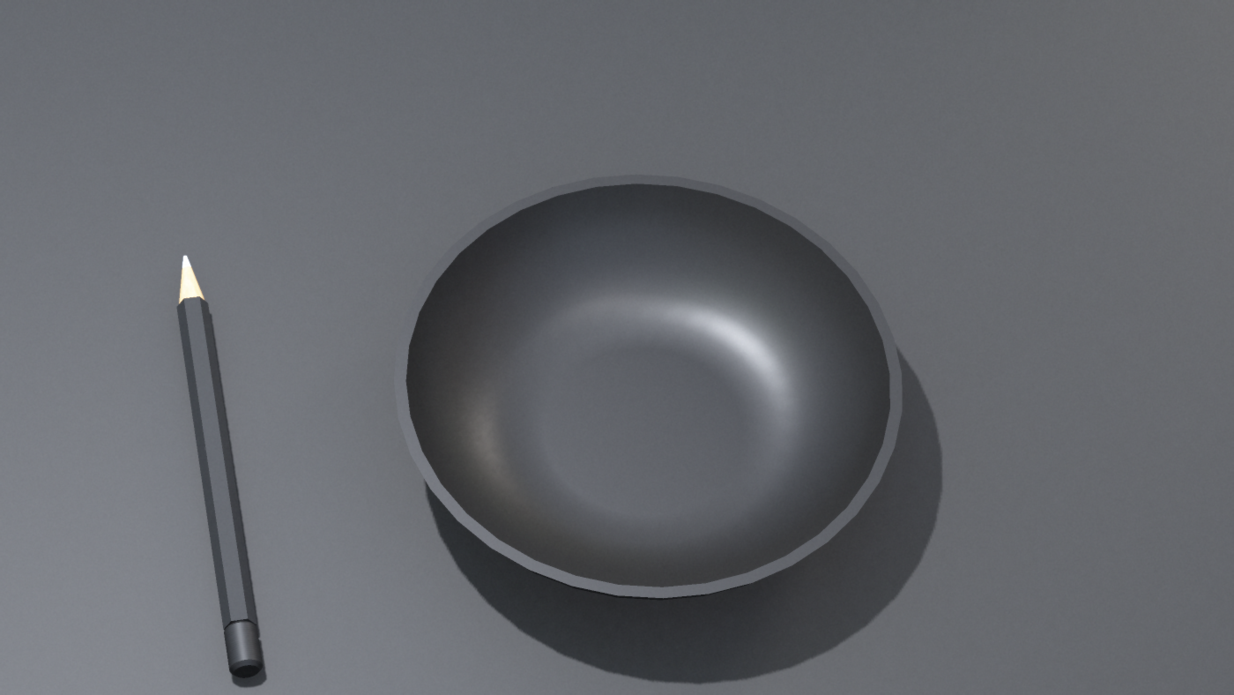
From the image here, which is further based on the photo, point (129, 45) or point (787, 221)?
point (129, 45)

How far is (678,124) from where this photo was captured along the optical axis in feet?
3.149

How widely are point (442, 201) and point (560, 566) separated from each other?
4.99 inches

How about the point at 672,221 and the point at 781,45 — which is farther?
the point at 781,45

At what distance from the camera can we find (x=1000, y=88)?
0.972m

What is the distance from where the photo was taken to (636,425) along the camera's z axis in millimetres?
899

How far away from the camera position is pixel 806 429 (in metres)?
0.897

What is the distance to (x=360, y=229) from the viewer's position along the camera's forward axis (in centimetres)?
93.5

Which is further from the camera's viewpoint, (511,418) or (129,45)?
(129,45)

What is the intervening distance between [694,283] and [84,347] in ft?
0.518

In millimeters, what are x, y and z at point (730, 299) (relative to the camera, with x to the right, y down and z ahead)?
(29, -12, 917)

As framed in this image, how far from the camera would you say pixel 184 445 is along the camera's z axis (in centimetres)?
89.4

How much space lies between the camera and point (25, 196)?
0.936 m

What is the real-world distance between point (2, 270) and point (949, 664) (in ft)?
0.873

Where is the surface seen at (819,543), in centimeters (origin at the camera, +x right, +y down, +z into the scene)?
(4.9, 4.7, 85.4)

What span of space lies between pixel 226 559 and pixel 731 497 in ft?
0.416

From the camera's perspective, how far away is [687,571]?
86.8cm
